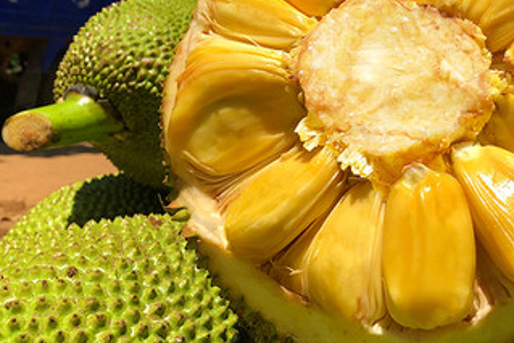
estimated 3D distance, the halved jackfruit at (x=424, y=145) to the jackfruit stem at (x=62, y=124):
34.0 centimeters
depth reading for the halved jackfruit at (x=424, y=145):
49.1 centimeters
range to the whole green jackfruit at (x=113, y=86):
79.9 centimeters
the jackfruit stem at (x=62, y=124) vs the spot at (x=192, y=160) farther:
The jackfruit stem at (x=62, y=124)
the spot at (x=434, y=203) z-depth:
46.9 centimeters
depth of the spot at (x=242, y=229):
48.5 centimeters
